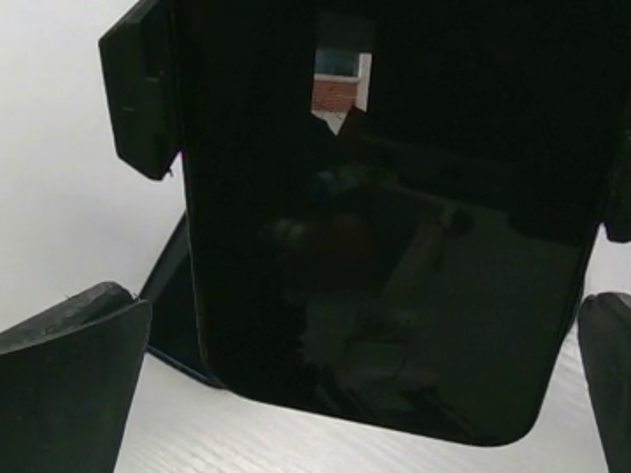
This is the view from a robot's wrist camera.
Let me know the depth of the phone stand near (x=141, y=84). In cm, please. 11.4 cm
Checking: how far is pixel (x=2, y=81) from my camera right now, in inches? 19.5 in
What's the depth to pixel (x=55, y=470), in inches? 4.4 in
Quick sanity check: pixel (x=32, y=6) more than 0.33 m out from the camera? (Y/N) Y
